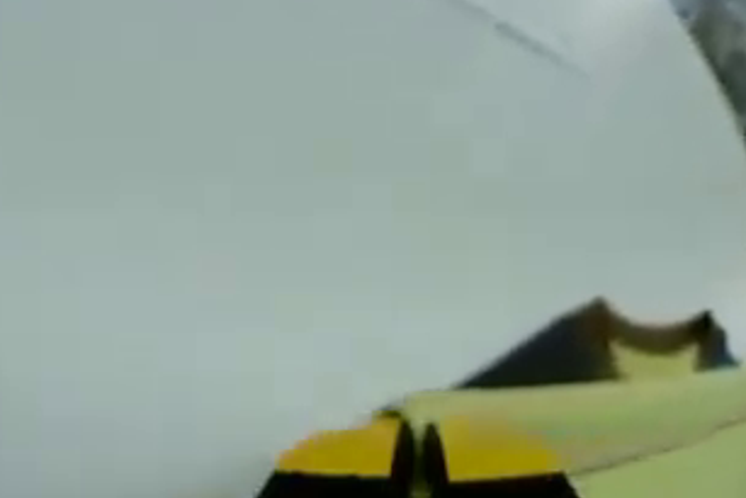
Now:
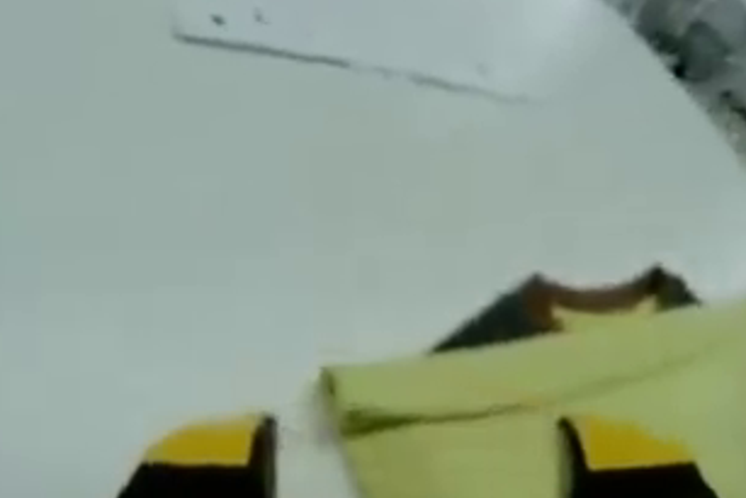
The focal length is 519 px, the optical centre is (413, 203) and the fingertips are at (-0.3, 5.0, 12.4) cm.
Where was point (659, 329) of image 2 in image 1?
[700, 386]
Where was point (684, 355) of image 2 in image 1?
[716, 420]
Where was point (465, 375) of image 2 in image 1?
[525, 410]
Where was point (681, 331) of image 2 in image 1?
[718, 392]
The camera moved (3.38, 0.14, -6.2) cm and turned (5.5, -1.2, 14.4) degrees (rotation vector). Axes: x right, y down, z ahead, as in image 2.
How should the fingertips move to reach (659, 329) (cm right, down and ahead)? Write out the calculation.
Match in image 1: (700, 386)
Lens distortion: too large to triangulate
Depth ≈ 30.0 cm
Right of the camera ≈ 15.9 cm
Down from the camera ≈ 8.1 cm
Offset = (right, down, depth) - fingertips = (15.9, 8.1, 30.0) - (-0.3, 5.0, 12.4) = (16.2, 3.1, 17.6) cm
Between the fingers? no
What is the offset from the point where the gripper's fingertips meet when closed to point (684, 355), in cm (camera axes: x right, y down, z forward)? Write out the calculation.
Match in image 1: (716, 420)
Lens distortion: too large to triangulate
Depth ≈ 29.4 cm
Right of the camera ≈ 17.6 cm
Down from the camera ≈ 9.9 cm
Offset = (right, down, depth) - fingertips = (17.6, 9.9, 29.4) - (-0.3, 5.0, 12.4) = (17.9, 4.9, 17.0) cm
Between the fingers? no
